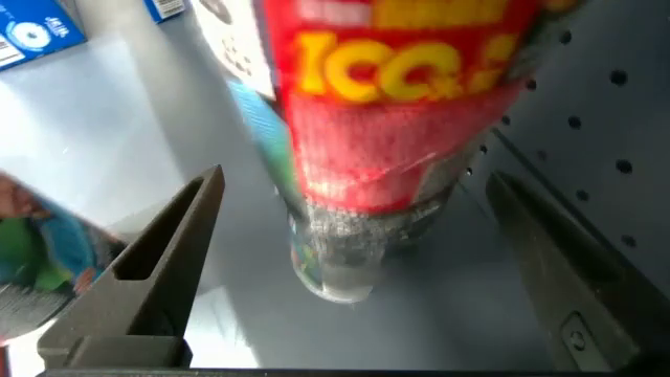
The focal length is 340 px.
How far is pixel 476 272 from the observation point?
0.22m

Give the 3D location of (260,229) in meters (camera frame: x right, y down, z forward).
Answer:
(-0.051, 0.029, 0.236)

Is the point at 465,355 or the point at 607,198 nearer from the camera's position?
the point at 607,198

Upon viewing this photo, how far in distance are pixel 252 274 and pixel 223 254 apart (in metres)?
0.03

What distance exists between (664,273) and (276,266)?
0.20 m

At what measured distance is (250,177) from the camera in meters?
0.26

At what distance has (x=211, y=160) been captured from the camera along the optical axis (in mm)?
266

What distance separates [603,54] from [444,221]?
133 millimetres

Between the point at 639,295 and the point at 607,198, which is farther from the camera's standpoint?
the point at 607,198

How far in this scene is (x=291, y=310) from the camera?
211 mm

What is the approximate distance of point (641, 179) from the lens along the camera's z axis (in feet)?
0.44

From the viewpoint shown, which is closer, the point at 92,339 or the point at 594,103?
the point at 92,339

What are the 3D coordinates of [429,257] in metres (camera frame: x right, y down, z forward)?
(0.063, 0.046, 0.225)

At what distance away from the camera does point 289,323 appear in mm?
208

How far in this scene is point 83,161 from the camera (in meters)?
0.27

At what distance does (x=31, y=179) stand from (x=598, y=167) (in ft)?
1.22

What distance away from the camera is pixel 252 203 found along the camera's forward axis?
0.25 metres
